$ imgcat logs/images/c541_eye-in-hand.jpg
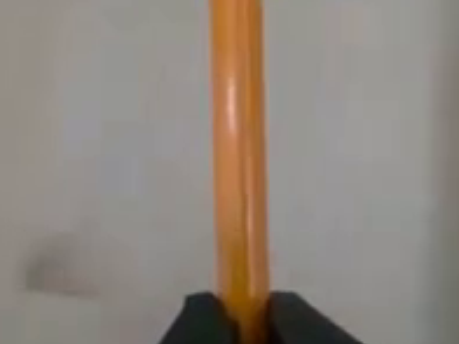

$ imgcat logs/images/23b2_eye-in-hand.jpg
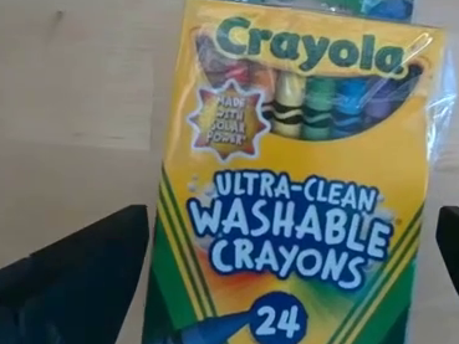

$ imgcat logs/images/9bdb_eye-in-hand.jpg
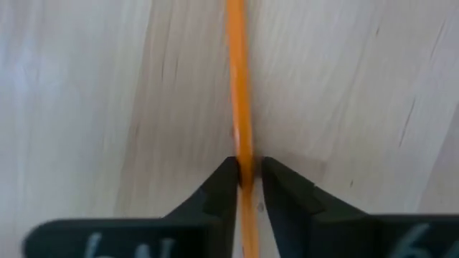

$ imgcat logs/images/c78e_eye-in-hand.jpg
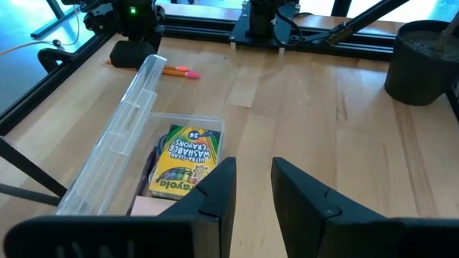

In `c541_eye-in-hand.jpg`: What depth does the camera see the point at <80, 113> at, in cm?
18.3 cm

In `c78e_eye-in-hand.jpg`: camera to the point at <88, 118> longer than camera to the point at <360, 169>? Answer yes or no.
Yes

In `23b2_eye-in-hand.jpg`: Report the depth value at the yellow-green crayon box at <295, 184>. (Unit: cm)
10.8 cm

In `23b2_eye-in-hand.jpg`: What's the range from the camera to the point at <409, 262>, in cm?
10.7 cm

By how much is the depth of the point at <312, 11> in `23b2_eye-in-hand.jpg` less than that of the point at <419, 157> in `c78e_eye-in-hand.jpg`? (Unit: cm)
23.7 cm

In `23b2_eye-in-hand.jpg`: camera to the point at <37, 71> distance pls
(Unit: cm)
14.0 cm

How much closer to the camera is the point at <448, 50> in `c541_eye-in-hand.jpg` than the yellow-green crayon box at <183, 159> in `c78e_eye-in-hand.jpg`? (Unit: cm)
11.5 cm

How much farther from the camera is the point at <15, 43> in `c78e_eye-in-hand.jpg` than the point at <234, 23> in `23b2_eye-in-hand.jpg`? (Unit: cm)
204.1 cm

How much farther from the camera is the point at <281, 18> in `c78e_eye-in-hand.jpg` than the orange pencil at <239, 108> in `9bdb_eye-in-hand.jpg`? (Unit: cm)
41.9 cm

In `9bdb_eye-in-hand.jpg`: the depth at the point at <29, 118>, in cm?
10.6 cm

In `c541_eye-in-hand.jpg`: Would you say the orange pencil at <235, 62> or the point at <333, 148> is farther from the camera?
The point at <333, 148>

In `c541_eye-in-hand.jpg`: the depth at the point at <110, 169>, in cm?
18.1 cm

